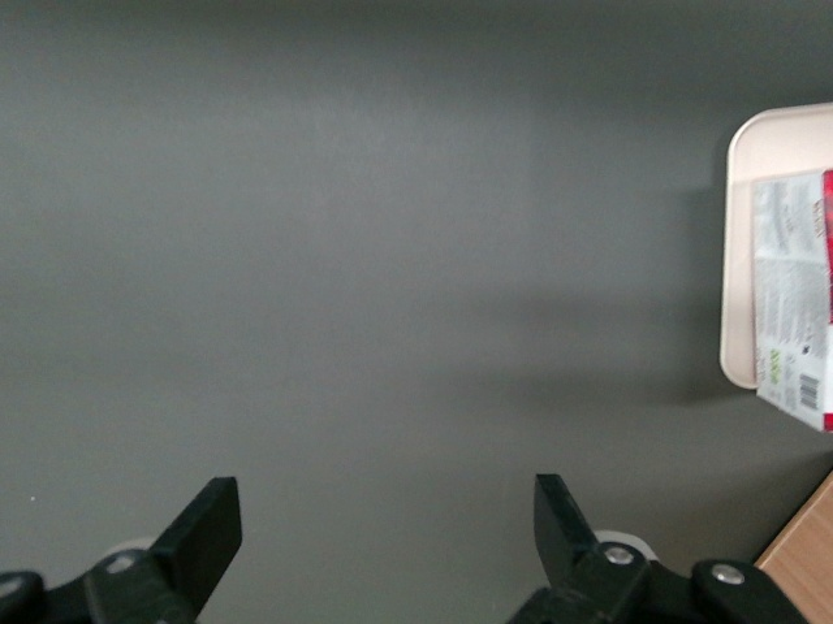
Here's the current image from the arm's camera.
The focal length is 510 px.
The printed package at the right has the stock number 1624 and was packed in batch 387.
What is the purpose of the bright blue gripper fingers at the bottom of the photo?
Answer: The gripper fingers at the bottom are black, not bright blue, and they serve to grasp objects.
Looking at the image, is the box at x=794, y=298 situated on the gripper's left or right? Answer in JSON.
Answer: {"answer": "right"}
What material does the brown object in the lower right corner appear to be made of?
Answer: Wood or a wood-like material
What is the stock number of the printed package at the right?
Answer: 1624
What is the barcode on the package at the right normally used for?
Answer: It is normally scanned to identify the product, for example at a checkout.
